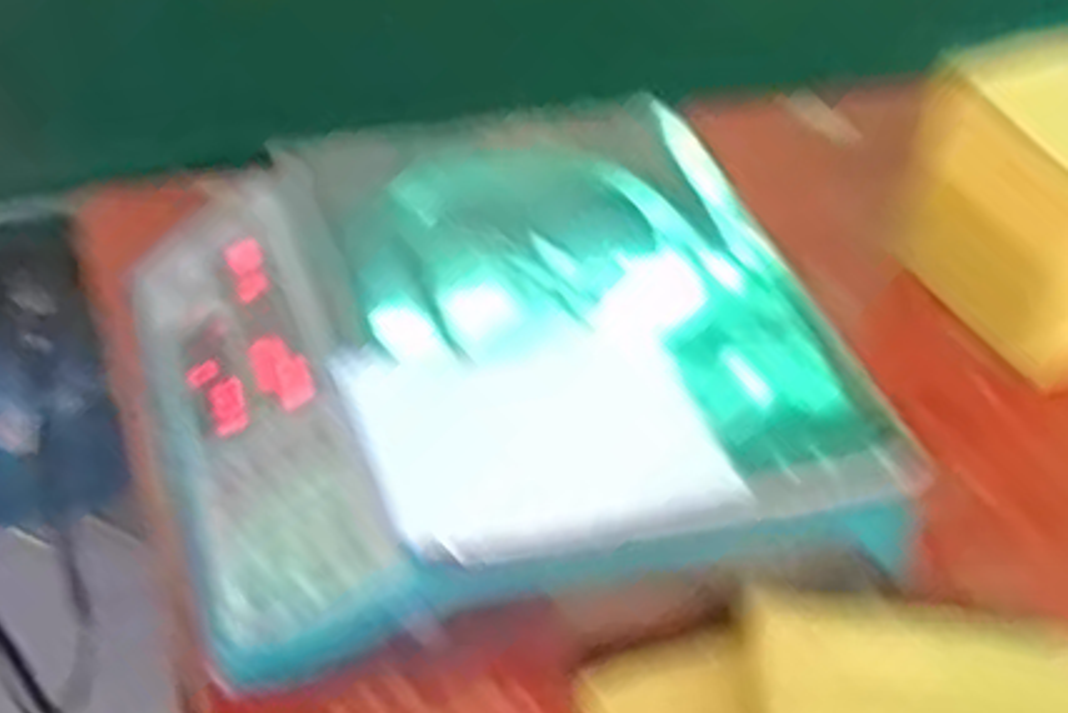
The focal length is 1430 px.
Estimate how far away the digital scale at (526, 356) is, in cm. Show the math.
Edges: (184, 557), (904, 426)
Physical span ≈ 37.0 cm
Span in pixels = sqrt((904 - 184)^2 + (557 - 426)^2) = 732 px
Depth = focal length * physical span / span in pixels = 1430 * 37.0 / 732 = 72.3 cm
